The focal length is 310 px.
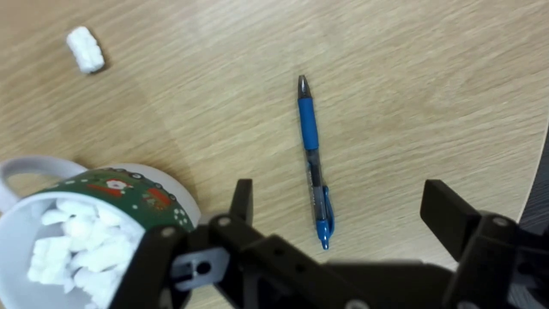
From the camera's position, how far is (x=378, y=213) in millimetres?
256

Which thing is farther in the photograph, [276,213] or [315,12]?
[276,213]

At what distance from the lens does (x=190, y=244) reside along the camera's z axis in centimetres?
11.0

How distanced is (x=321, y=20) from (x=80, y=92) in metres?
0.20

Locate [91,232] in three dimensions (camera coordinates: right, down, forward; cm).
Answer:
(-13.7, 5.8, 23.3)

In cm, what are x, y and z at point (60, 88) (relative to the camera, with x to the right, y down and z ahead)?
(-17.6, -5.4, 25.6)

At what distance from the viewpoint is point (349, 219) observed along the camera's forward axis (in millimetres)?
260

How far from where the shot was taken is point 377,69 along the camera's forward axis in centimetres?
22.5

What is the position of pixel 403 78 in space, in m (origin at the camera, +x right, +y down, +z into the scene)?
(0.090, -0.054, 0.225)

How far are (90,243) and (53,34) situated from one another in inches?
6.41

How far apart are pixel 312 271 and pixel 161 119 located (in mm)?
208

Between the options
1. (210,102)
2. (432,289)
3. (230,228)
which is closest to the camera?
(432,289)

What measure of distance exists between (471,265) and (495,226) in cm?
3.6

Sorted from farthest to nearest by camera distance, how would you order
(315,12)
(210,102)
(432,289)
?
(210,102) > (315,12) > (432,289)

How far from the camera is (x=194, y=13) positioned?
0.749 ft

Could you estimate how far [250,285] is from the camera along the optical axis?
0.10 meters

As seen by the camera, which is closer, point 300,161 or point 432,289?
point 432,289

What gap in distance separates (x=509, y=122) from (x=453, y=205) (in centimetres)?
13.8

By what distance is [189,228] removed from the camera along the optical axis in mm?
219

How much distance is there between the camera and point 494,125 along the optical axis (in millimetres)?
227

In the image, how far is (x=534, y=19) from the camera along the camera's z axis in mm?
205

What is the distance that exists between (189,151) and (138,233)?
89mm

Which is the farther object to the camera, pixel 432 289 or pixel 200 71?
pixel 200 71
